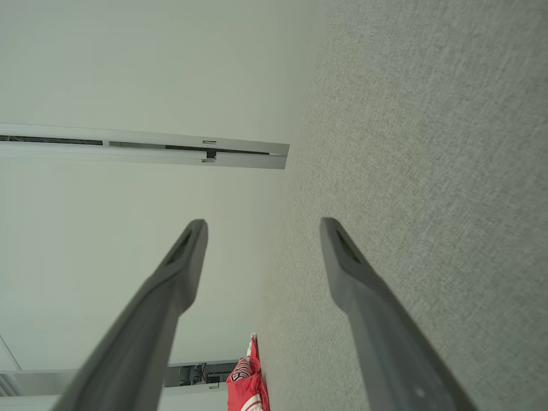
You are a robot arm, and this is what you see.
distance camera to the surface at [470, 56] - 138 millimeters.
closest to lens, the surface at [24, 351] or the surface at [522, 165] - The surface at [522, 165].
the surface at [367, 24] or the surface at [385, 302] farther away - The surface at [367, 24].
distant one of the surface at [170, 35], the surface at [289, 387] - The surface at [170, 35].
